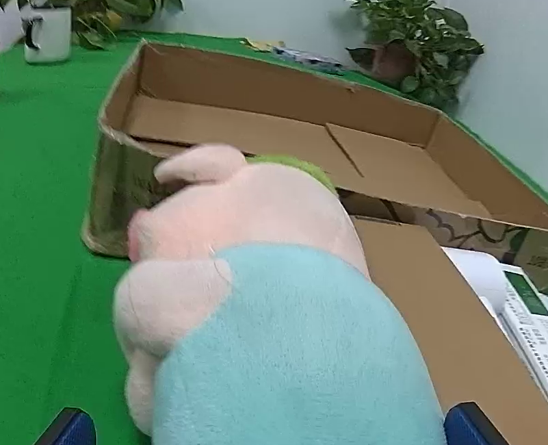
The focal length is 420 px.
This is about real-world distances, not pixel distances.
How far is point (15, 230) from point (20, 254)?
0.03 m

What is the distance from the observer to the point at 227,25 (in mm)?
1320

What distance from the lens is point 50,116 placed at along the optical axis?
43.8cm

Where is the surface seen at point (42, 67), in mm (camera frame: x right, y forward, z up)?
(-395, 619, 284)

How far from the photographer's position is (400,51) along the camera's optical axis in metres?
1.21

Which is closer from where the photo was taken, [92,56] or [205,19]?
[92,56]

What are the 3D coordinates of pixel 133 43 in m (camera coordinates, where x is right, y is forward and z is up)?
(-0.331, 0.914, 0.442)

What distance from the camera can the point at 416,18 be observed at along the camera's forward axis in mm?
1150

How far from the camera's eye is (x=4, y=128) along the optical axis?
391 millimetres

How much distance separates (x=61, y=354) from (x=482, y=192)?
18.66 inches

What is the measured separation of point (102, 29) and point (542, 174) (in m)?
1.16

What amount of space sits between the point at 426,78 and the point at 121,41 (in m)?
0.85

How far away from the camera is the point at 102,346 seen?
0.19 meters

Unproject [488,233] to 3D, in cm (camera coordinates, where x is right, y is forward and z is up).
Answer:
(16.4, 29.2, -0.4)

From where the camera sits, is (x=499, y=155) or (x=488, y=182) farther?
(x=499, y=155)

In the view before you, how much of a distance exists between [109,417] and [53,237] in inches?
5.64

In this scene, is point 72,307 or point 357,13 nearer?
point 72,307

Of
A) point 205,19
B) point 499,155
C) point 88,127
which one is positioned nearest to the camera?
point 88,127

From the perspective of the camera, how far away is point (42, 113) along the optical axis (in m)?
0.44

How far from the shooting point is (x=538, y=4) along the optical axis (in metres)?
0.85

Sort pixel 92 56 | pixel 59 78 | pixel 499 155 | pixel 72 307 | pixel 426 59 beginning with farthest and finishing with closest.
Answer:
pixel 426 59, pixel 499 155, pixel 92 56, pixel 59 78, pixel 72 307

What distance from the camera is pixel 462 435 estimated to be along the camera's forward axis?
9.7cm

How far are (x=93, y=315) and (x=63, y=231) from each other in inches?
3.41
